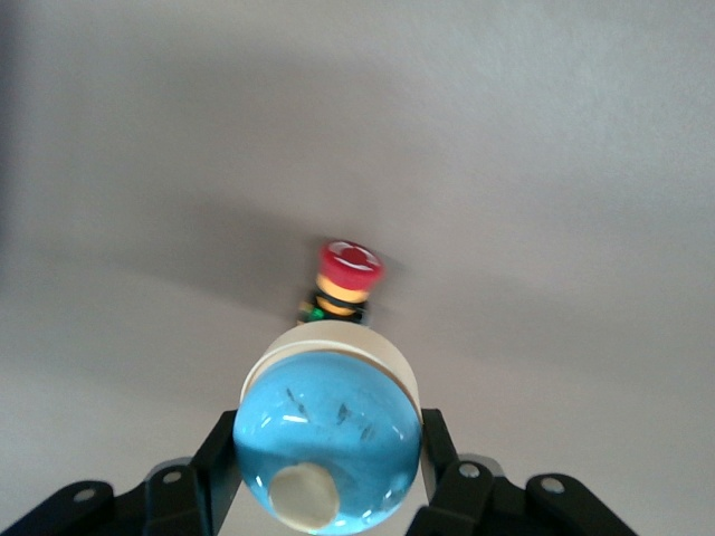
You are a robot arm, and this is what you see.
(1) Please tell me the depth of the point at (293,355) as seen from the camera. Give it in cm. Leave out the unit.
Solution: 12.9
(2) Estimate the distance from the camera to the point at (318,273). Give it in cm. Leave out the unit.
Solution: 28.5
(3) Would you say the point at (657,184) sits under 40 centimetres away from the camera?
Solution: yes
(4) Give the depth of the point at (340,270) relative to the camera. Give it in cm. Leave out the unit.
Solution: 24.8
(5) Quick one: the point at (592,236) or the point at (533,470), which is farther out from the camera?
Solution: point at (533,470)
(6) Please report the distance between the lens and the point at (332,178). Give it in cm. Leave out the unit.
Solution: 25.9
(7) Measure the straight-line distance from the point at (318,273) to the point at (293,355). Give it in cm. Leave out the unit.
Solution: 15.8
